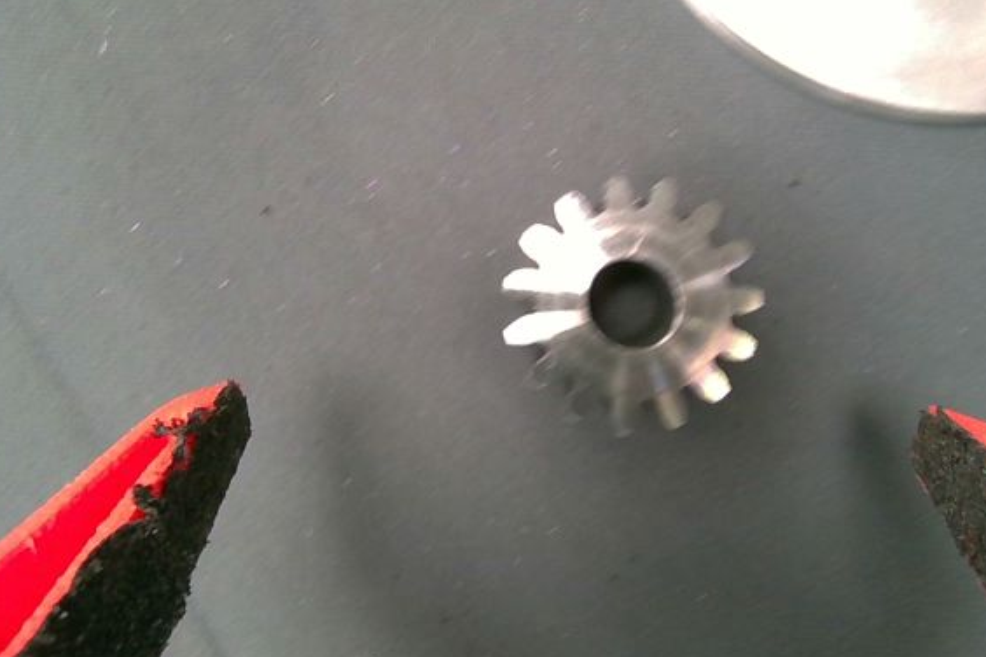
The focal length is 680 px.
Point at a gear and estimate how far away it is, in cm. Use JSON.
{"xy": [631, 290], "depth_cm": 13.0}
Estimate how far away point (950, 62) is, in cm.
12.8
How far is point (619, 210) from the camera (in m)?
0.110
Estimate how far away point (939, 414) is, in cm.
9.2
